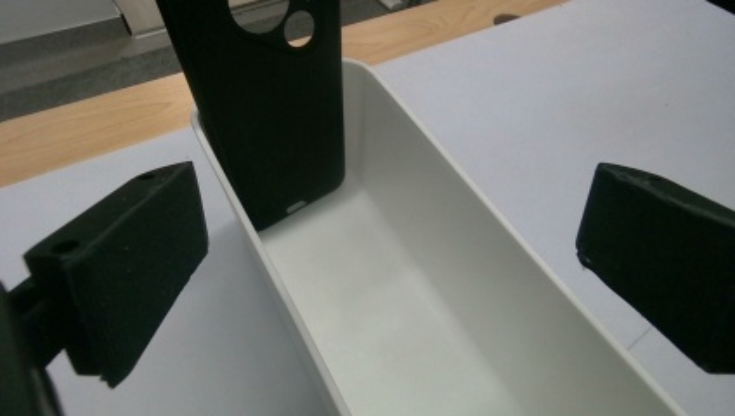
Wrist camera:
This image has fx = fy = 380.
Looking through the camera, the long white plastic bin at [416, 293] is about 9.1 in away.
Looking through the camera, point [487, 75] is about 14.5 in away.
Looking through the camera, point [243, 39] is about 6.4 in away.
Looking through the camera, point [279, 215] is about 9.8 in away.
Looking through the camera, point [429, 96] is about 13.5 in away.
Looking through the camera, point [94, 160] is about 10.7 in away.
